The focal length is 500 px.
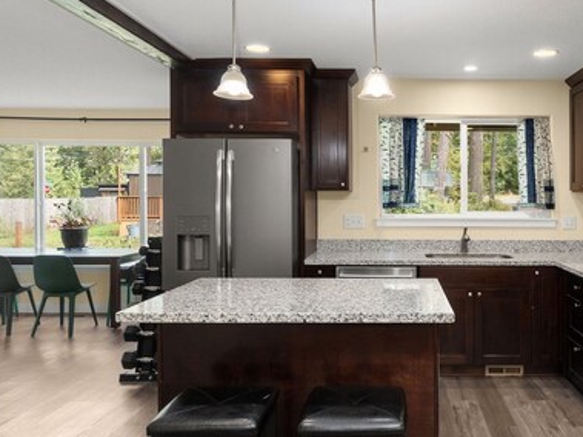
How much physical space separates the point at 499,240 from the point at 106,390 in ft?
10.8

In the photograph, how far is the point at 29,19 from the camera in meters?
3.25

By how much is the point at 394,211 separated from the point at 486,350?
4.67 ft

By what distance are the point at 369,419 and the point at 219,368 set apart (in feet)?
2.63

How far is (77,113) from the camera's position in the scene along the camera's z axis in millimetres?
6409

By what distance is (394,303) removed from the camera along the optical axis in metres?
2.00

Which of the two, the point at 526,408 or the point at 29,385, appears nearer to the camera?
the point at 526,408

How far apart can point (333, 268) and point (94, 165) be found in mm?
3913

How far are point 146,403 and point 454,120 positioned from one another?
10.7 feet

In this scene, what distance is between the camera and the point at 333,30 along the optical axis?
308 centimetres

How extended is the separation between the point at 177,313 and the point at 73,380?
8.56ft

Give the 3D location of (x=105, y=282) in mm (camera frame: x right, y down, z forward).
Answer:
(-2136, 740, 6405)

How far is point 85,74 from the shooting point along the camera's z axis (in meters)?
4.59

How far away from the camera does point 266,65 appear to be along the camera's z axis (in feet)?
12.5

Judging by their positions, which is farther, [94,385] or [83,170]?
[83,170]

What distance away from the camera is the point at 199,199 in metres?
3.58

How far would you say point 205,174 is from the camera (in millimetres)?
3570

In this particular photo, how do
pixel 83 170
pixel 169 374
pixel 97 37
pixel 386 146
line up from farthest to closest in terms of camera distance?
1. pixel 83 170
2. pixel 386 146
3. pixel 97 37
4. pixel 169 374

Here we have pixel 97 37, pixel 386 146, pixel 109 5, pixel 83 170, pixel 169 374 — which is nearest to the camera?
pixel 169 374

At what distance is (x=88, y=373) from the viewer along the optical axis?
4322 millimetres

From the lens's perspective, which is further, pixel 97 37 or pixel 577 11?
pixel 97 37

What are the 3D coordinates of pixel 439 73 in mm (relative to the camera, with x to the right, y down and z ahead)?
(1227, -1208, 4007)

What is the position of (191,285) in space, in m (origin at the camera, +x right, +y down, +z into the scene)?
(-0.49, 0.34, 2.69)
